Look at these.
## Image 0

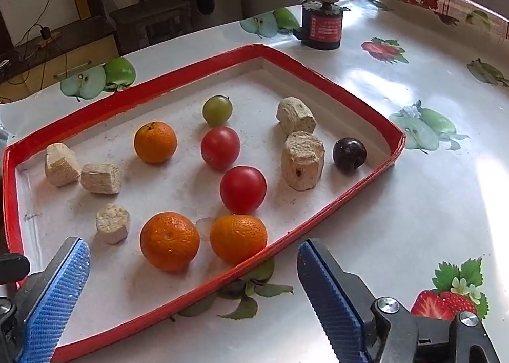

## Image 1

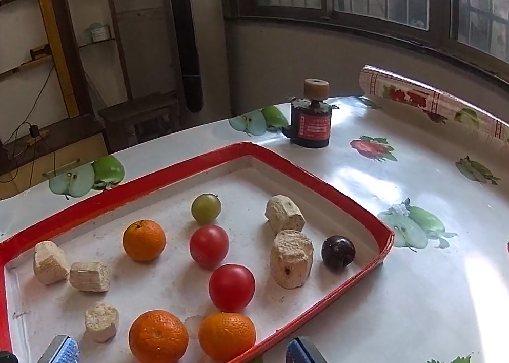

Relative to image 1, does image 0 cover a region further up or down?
Down
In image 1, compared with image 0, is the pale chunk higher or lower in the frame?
Lower
